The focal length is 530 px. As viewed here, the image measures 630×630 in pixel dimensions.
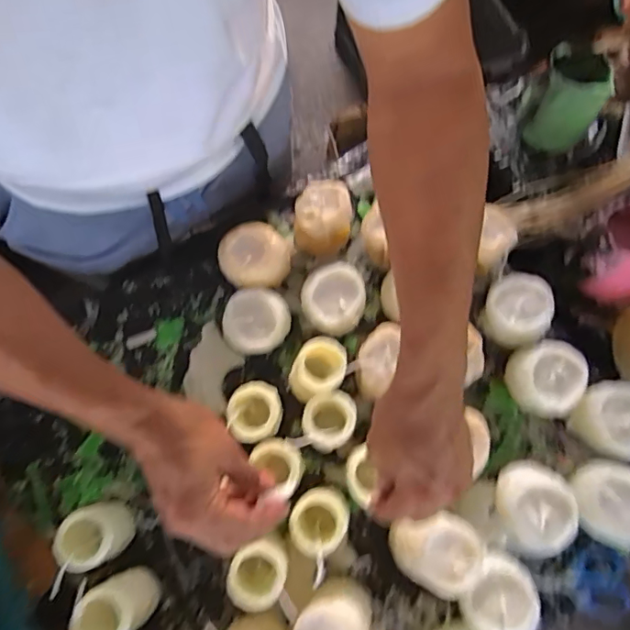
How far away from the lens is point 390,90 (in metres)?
0.397

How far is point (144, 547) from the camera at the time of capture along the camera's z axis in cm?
61.3

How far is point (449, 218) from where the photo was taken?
1.321 feet

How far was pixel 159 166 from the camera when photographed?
16.05 inches

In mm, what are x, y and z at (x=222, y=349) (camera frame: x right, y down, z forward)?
(-117, 41, 663)

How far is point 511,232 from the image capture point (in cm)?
61.8

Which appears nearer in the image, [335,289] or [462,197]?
[462,197]

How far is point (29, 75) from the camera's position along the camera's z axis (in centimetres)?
26.0

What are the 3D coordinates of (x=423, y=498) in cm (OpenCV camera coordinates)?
(7.9, 13.4, 41.1)

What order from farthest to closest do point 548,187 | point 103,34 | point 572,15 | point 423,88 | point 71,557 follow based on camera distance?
point 572,15, point 548,187, point 71,557, point 423,88, point 103,34

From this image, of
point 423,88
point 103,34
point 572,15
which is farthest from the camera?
point 572,15

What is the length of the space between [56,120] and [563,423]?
619 millimetres

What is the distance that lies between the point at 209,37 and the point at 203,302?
0.431 meters

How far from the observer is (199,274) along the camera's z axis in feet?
2.263

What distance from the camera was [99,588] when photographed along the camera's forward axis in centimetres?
50.9

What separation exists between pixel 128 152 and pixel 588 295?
59.0 cm

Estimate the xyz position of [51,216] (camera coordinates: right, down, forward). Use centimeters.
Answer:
(-30.3, -11.4, 58.9)

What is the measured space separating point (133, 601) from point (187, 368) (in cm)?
24.4

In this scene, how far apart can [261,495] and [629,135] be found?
0.686 meters

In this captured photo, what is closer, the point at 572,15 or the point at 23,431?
the point at 23,431

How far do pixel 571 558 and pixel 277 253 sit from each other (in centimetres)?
46.5

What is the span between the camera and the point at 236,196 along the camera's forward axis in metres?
0.679

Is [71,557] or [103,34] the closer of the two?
[103,34]
